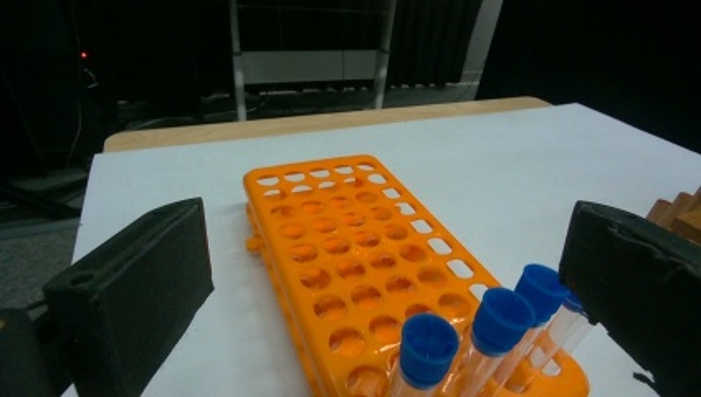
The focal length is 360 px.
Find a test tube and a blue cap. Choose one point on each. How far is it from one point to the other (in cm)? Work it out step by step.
Test tube: pixel (505, 318), depth ≈ 11.3 cm
Blue cap: pixel (429, 334), depth ≈ 10.6 cm
Gap across the image ≈ 2.6 cm
Depth gap = 11.3 − 10.6 = 0.7 cm
Total distance = √(gap across the image² + depth gap²) = √(2.6² + 0.7²) = 2.7 cm
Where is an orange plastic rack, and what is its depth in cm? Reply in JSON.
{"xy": [369, 265], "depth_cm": 22.6}
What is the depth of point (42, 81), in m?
1.119
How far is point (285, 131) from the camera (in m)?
0.520
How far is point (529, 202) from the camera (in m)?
0.394
